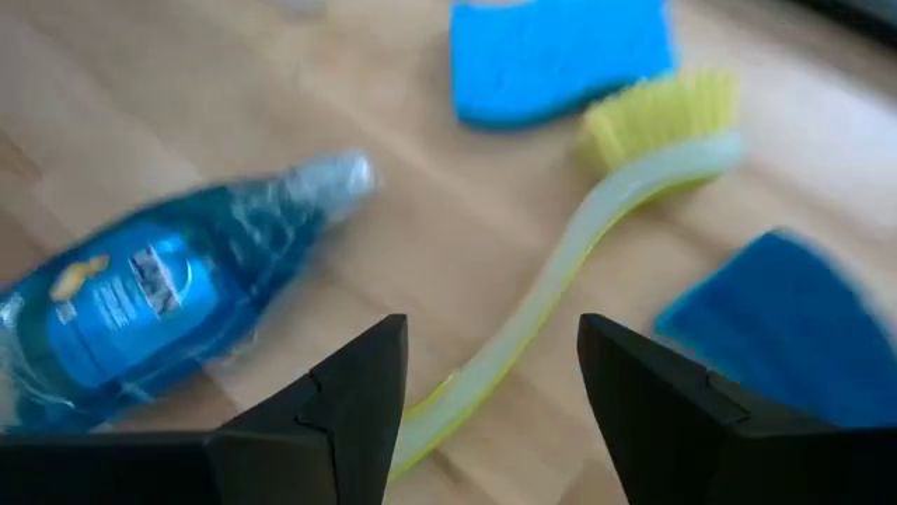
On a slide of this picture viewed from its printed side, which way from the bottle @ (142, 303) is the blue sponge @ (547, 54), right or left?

right

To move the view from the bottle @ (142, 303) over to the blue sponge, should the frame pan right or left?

right

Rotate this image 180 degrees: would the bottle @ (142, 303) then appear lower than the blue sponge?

no

